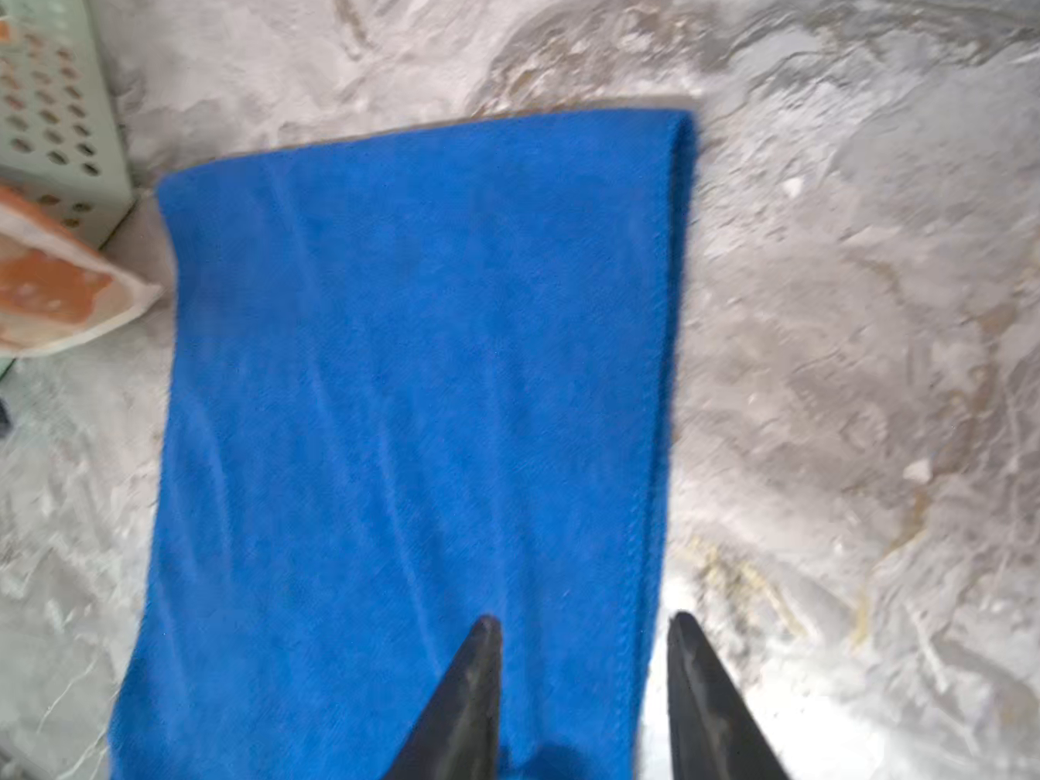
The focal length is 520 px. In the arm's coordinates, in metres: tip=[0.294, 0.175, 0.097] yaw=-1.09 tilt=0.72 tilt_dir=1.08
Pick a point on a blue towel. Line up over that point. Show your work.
Blue towel: pixel (419, 440)
Where the gripper would land: (577, 642)
Error right in the image ~ -0.112 m
Error up in the image ~ 0.028 m
Image right, in the arm's axes = (cos(yaw), sin(yaw)) = (cos(-1.09), sin(-1.09)) = (0.462, -0.887)
Image up, in the arm's axes = (-sin(yaw), cos(yaw)) = (0.887, 0.462)
Move = error right * image right + error up * image up = -0.112 * (0.462, -0.887) + 0.028 * (0.887, 0.462) = (-0.027, 0.112) m
Goal = tip + move = (0.294, 0.175) + (-0.027, 0.112) = (0.267, 0.287) m
Length of the move = sqrt((-0.027)**2 + 0.112**2) = 0.115 m
Lined up before moving (within 0.02 m)? 0.115 >= 0.02, so no
